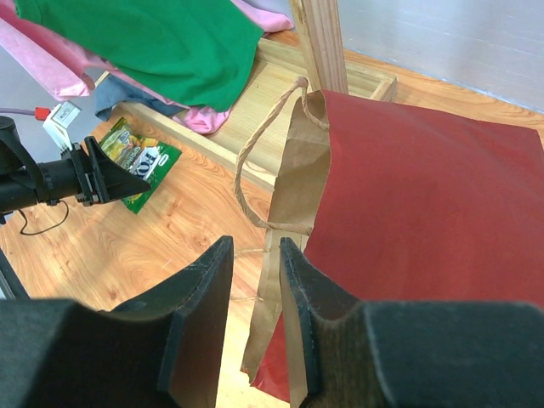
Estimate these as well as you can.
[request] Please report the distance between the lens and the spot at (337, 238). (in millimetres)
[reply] 196
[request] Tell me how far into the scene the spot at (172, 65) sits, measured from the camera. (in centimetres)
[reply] 56.8
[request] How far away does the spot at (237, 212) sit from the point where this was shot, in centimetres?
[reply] 52.8
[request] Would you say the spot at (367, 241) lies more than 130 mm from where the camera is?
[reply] Yes.
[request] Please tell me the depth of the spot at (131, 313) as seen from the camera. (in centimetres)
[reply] 6.5
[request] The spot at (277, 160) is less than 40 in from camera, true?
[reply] Yes.
